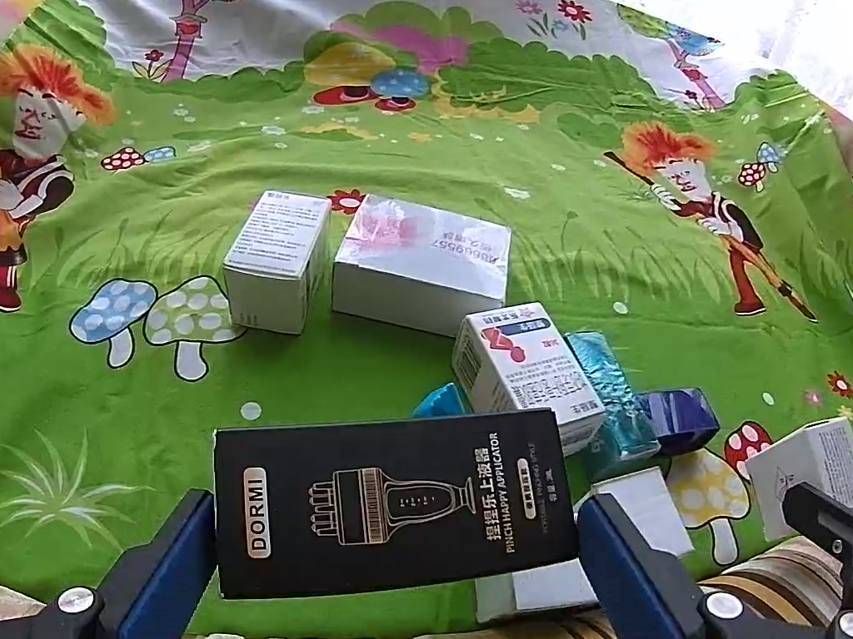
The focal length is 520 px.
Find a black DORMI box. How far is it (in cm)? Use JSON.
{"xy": [354, 507], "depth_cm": 10.5}
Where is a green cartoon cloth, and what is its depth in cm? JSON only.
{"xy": [21, 420], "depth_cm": 19.8}
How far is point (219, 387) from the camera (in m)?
0.238
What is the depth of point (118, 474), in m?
0.200
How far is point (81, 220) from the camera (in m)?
0.292
